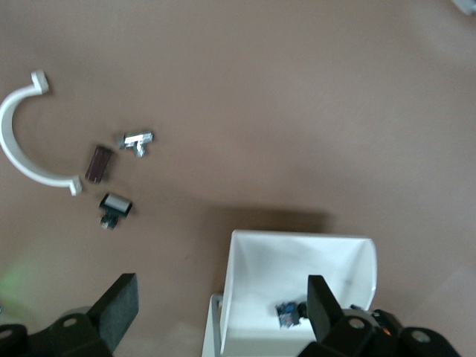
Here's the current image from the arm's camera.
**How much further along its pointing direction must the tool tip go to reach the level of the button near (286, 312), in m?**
0.371 meters

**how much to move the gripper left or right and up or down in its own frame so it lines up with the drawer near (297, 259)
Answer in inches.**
4.5 inches right, 4.3 inches down

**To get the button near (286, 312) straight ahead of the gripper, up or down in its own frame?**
down

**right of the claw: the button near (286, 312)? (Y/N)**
Y

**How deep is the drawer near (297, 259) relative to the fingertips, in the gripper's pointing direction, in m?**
0.346 meters

